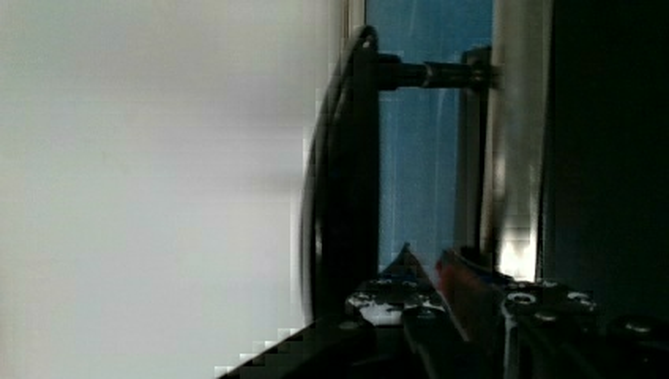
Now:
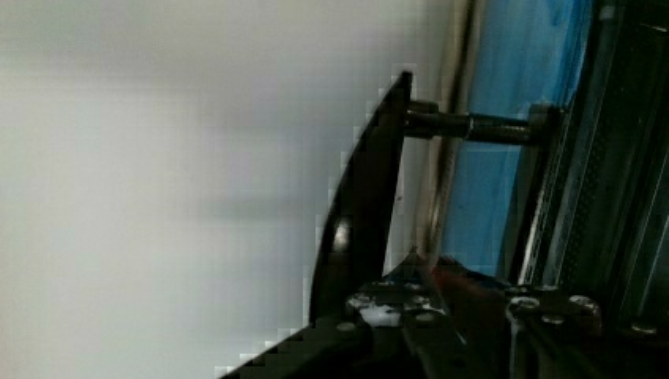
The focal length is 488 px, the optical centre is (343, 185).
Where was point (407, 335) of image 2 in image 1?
on the gripper
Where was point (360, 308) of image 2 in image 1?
on the gripper
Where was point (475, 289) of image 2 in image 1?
on the gripper
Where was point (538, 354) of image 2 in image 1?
on the gripper
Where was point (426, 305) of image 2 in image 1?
on the gripper
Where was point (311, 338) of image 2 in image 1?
on the gripper
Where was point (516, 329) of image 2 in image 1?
on the gripper
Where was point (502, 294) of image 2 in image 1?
on the gripper
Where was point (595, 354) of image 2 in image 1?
on the gripper
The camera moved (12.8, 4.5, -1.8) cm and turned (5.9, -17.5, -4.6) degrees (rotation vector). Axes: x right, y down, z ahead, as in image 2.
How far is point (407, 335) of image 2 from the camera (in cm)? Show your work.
In image 1: it moves with the camera, so can't triangulate
Depth by eye ≈ 10.0 cm
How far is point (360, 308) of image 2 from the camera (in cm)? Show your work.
In image 1: it moves with the camera, so can't triangulate
Depth by eye ≈ 11.7 cm
